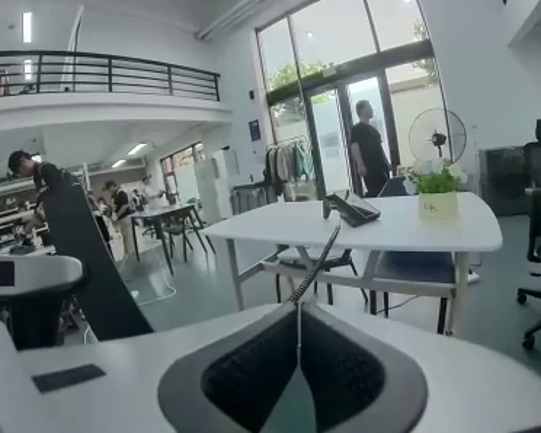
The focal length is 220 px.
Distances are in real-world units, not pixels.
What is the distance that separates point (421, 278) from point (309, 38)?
4.87m

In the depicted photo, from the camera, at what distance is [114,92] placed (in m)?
3.35

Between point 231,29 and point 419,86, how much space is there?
4.64m

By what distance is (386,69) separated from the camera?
295.4 centimetres

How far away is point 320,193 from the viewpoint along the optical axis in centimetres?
450.1

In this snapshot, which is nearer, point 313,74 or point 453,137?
point 453,137

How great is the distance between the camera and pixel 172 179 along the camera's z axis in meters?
7.18

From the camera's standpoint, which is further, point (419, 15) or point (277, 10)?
point (277, 10)

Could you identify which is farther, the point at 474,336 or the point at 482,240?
the point at 474,336

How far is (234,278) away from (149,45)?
5.42 m

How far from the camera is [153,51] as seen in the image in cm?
388.3

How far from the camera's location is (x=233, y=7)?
11.912ft

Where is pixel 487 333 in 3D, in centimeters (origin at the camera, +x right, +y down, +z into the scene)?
(117.1, 69.4, 80.8)

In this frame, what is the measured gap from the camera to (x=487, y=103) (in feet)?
6.48

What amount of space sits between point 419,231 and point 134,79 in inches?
209.14

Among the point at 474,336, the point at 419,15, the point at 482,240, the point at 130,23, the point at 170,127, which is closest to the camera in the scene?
the point at 482,240

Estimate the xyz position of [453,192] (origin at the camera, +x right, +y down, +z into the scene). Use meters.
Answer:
(0.522, -0.061, 0.504)

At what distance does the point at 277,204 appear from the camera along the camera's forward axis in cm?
145.1

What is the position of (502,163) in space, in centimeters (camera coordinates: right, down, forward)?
(270.6, -58.1, 170.9)

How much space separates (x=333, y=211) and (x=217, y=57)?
6031 millimetres

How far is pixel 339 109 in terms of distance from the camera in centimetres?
374.1

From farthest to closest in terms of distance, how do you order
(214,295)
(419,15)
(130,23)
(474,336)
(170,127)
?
(170,127) > (130,23) > (419,15) > (214,295) > (474,336)

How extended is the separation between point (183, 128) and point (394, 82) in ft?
17.40
